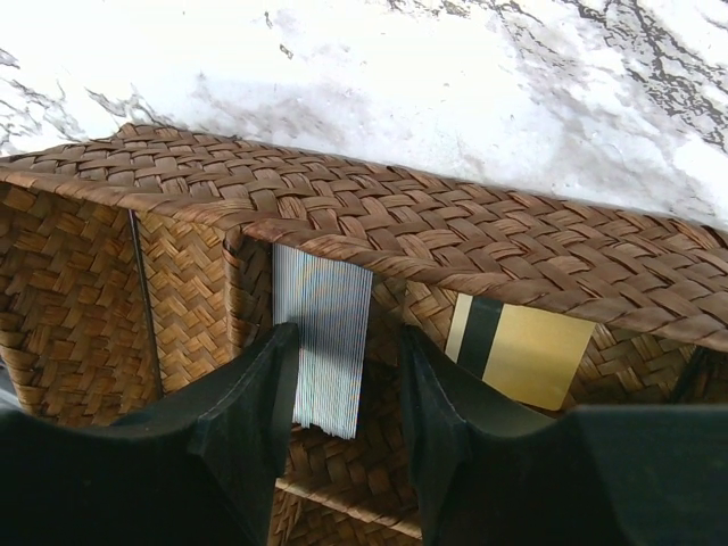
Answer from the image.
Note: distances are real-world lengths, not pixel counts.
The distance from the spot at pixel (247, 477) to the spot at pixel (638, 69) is 160 mm.
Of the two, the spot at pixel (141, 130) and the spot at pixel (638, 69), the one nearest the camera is the spot at pixel (638, 69).
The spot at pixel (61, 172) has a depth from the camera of 138 mm.
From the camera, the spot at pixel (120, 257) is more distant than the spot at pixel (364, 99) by 51 mm.
